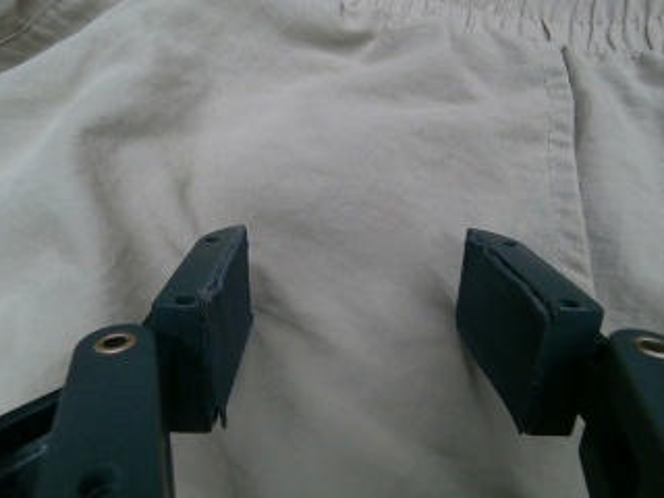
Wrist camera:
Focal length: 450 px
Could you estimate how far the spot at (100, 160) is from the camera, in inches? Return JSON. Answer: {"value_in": 6.3}
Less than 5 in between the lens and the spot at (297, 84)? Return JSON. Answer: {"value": false}
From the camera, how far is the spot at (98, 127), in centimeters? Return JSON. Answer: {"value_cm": 16.4}
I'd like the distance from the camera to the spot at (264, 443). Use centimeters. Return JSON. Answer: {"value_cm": 11.0}
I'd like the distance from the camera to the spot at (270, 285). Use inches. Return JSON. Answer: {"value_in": 5.3}
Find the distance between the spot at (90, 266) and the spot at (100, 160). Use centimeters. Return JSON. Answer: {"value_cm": 4.5}
